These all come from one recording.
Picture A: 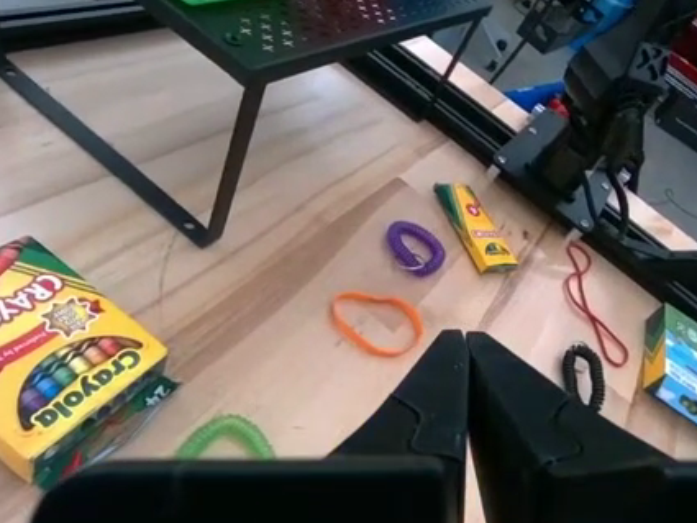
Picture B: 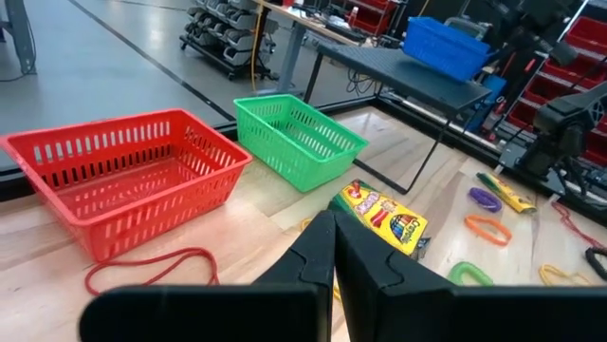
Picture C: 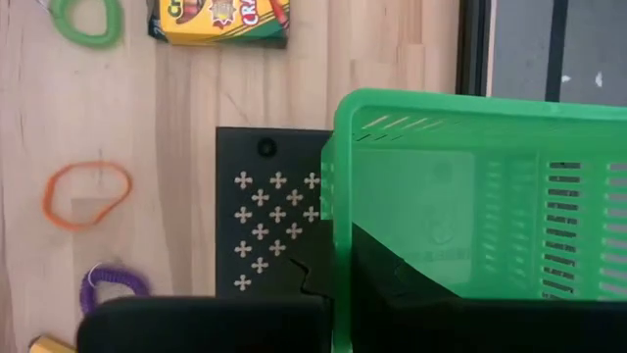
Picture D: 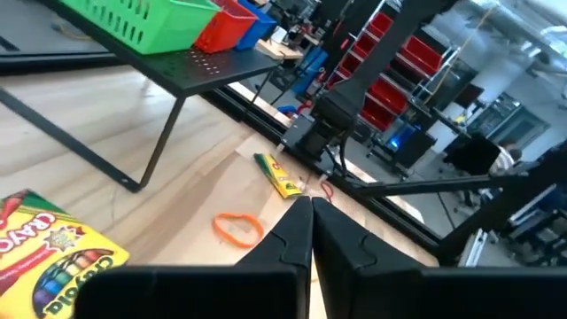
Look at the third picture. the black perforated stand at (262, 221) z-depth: 0.146 metres
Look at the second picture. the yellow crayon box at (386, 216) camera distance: 0.334 metres
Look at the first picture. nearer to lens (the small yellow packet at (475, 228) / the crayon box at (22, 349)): the crayon box
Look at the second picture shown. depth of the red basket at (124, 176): 0.298 metres
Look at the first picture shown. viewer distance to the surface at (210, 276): 0.348 metres
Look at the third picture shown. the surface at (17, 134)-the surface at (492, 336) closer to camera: the surface at (492, 336)
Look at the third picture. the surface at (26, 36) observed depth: 0.239 metres
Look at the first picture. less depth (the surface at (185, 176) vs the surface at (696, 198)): the surface at (185, 176)
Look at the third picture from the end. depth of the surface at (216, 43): 3.041 metres
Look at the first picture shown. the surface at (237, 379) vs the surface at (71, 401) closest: the surface at (71, 401)
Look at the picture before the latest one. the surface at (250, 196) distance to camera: 0.145 metres
